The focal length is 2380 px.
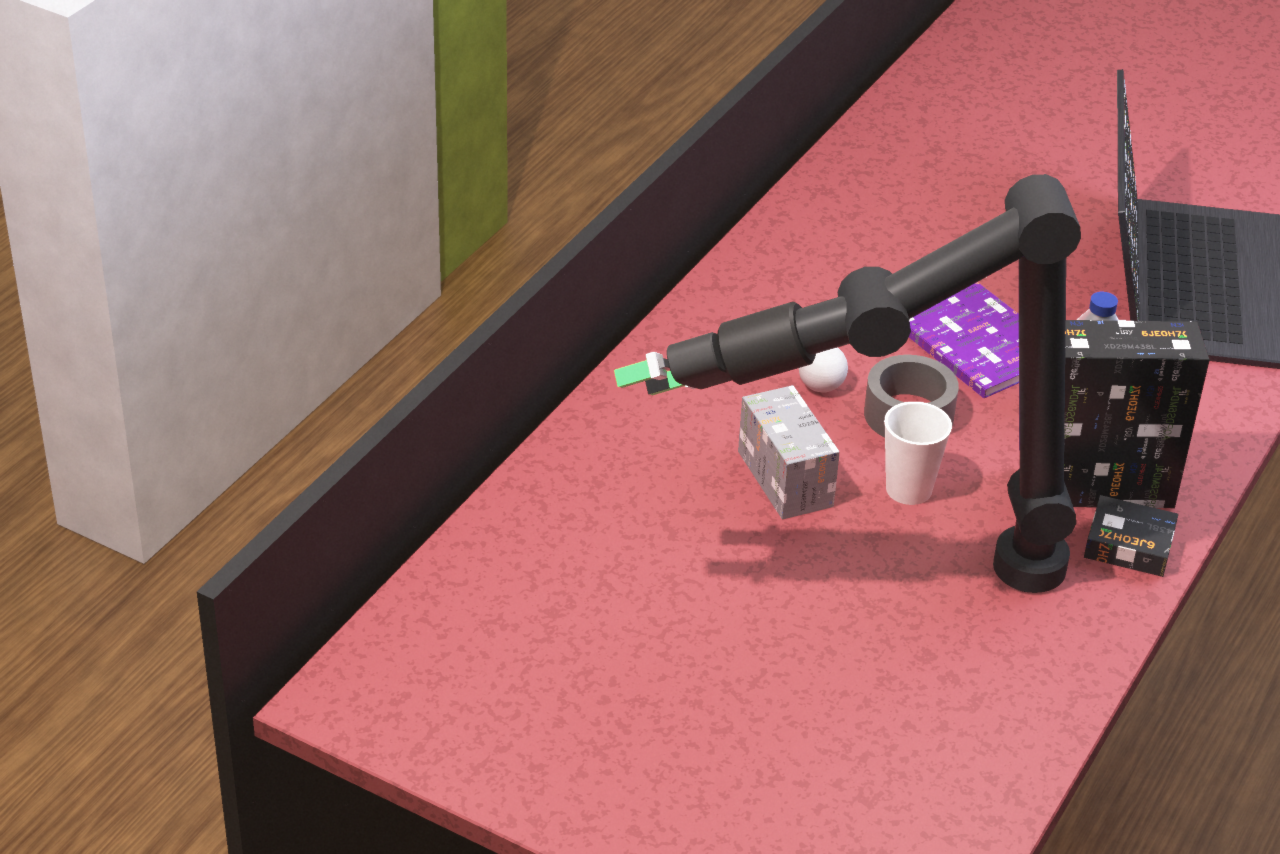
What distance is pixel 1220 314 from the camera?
2.872m

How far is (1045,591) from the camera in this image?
2502mm

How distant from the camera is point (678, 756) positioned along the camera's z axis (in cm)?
231.2

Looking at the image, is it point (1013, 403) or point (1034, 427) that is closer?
point (1034, 427)

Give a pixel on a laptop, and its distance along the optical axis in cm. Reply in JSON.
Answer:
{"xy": [1200, 265], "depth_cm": 294.9}

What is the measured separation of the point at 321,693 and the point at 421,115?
1.867 m

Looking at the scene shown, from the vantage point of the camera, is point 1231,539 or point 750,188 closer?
point 750,188

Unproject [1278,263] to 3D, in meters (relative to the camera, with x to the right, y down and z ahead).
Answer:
(0.794, -0.203, 2.960)

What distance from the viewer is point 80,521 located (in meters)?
3.797

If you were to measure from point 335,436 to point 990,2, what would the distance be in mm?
1334

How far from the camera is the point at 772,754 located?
231.8cm

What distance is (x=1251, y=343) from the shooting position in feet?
9.290

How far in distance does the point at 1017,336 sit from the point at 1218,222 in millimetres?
381

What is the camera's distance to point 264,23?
3.544 m

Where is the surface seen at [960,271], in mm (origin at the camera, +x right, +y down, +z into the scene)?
(298, -145, 2212)

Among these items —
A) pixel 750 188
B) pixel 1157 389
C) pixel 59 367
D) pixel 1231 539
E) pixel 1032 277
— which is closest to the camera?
pixel 1032 277

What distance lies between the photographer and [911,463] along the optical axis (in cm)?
256.0

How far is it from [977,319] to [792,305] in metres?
0.657
